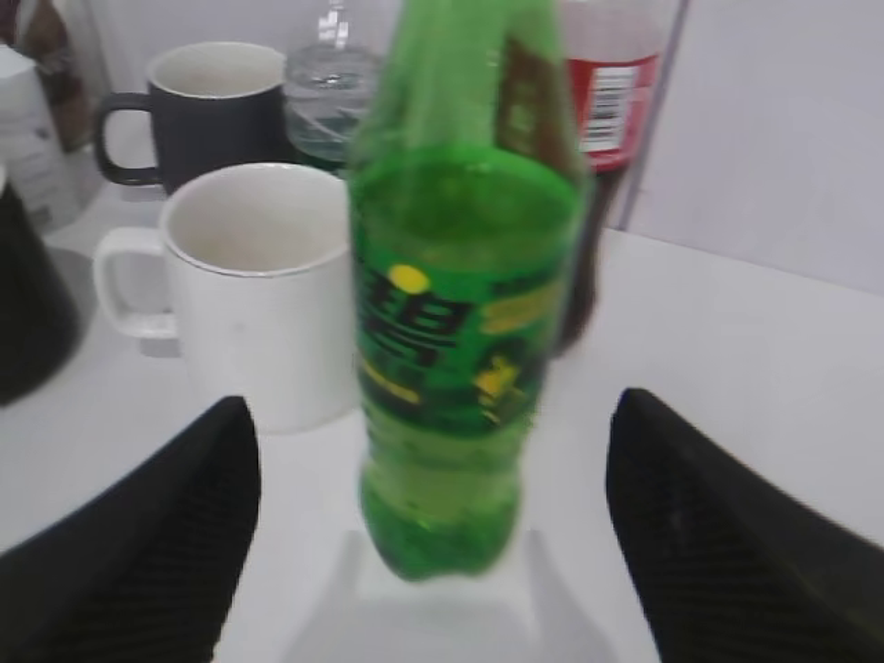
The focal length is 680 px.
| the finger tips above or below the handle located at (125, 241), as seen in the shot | below |
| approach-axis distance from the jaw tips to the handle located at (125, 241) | 16.1 cm |
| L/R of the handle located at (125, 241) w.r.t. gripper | left |
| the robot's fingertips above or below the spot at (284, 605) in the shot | above |
